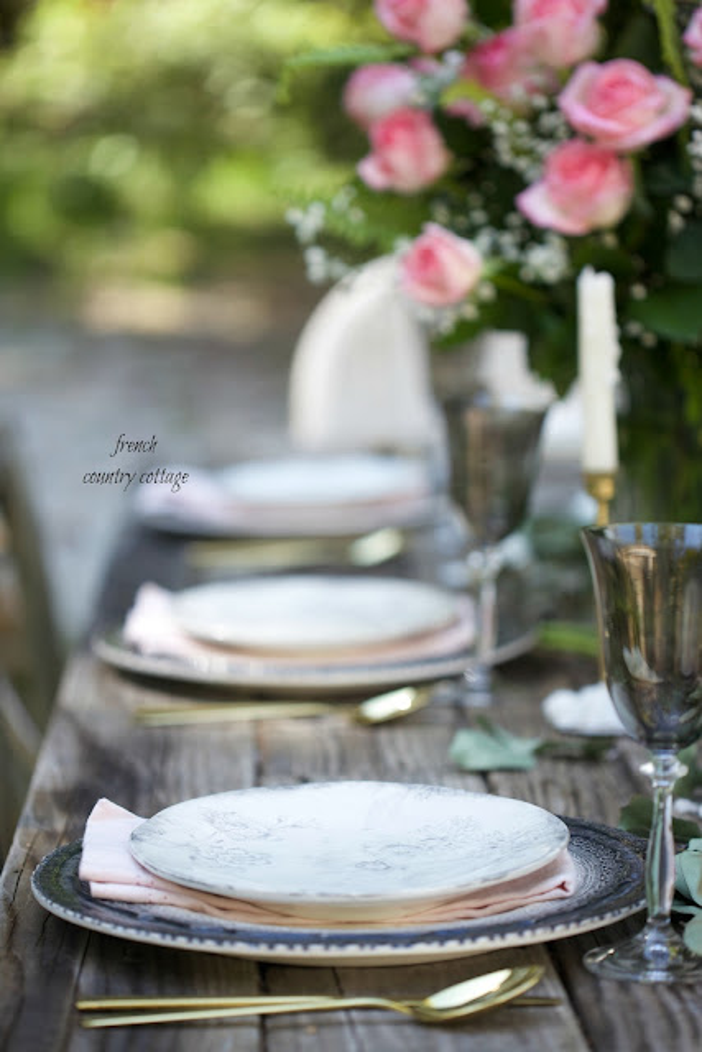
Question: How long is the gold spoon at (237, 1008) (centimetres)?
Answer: about 19.5 cm

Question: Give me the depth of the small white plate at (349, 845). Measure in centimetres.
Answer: about 109.9 cm

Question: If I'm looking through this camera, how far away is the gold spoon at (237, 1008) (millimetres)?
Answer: about 993 mm

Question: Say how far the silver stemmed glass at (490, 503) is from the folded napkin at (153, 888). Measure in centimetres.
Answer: about 56.4 cm

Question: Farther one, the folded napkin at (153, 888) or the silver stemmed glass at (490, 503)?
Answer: the silver stemmed glass

